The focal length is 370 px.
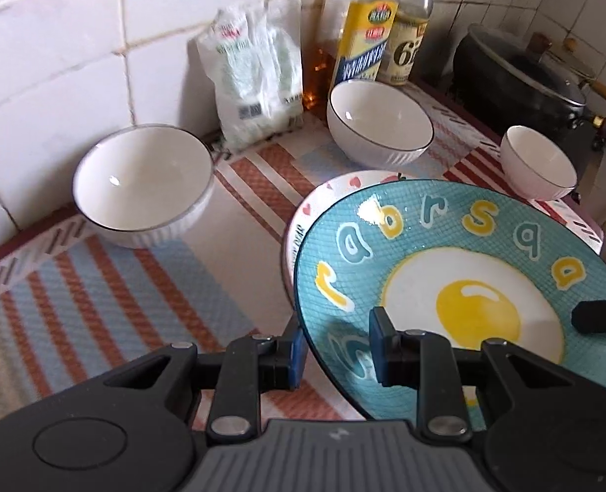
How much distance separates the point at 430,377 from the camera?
76mm

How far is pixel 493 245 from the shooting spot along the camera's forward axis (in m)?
0.211

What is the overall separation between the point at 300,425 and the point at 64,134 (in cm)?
31.8

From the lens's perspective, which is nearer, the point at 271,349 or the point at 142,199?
the point at 271,349

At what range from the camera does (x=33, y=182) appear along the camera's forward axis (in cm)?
26.7

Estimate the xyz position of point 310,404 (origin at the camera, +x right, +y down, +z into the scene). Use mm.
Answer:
(4, 115, 250)

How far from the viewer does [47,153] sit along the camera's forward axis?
261 millimetres

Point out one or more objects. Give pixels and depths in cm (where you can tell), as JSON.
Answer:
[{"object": "teal egg plate", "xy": [471, 294], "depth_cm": 19.0}, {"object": "small bowl", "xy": [538, 163]}, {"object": "crinkled plastic packet", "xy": [253, 76], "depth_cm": 33.4}, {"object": "dark lidded pot", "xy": [521, 71], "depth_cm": 45.1}]

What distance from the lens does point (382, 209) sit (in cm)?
20.9

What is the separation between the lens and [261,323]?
0.918ft

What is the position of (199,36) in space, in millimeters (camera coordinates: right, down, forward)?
(-99, -191, 293)

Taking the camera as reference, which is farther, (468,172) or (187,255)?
(468,172)

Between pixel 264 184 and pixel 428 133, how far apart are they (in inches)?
7.29

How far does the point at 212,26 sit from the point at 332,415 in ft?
1.131

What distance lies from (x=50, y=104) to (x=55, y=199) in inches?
3.96

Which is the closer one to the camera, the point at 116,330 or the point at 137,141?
the point at 116,330

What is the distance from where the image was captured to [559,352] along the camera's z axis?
16.5 centimetres

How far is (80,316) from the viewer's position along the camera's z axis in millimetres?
253
